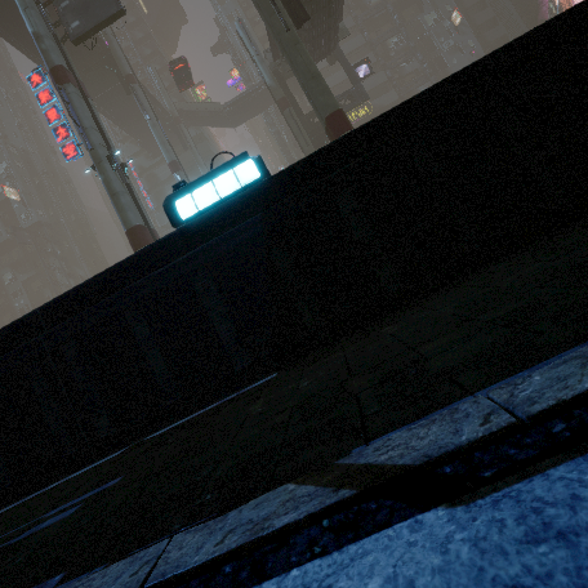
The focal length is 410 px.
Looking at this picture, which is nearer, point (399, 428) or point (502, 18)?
point (399, 428)

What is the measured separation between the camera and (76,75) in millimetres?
20029

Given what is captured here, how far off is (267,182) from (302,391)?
262 centimetres

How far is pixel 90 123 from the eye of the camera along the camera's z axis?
1871 centimetres

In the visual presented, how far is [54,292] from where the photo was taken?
200 ft

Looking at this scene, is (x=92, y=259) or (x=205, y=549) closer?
(x=205, y=549)

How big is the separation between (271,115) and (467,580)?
68.3 m

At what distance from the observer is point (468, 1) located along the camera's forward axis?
57636 millimetres

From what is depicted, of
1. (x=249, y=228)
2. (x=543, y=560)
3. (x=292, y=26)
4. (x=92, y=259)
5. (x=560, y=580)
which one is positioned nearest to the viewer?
(x=560, y=580)

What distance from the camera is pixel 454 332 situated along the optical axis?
2557 mm

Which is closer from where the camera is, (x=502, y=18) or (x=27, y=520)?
(x=27, y=520)

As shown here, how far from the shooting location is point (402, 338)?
3.09 m

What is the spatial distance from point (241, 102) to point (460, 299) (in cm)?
5457

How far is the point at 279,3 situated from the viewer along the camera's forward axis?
17691 millimetres

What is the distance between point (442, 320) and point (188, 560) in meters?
2.26

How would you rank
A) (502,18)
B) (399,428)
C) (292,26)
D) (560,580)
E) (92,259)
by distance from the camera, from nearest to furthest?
(560,580) < (399,428) < (292,26) < (502,18) < (92,259)

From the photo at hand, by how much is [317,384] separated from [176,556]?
5.54 feet

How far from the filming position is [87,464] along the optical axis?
4.77m

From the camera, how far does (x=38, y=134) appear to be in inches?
2726

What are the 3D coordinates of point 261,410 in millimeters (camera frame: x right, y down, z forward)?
(-257, 842, 3086)

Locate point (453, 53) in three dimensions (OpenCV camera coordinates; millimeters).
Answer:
(21654, -33292, 56545)

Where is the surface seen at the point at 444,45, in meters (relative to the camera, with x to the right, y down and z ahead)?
(20.40, -34.31, 56.30)

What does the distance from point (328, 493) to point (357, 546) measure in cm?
23
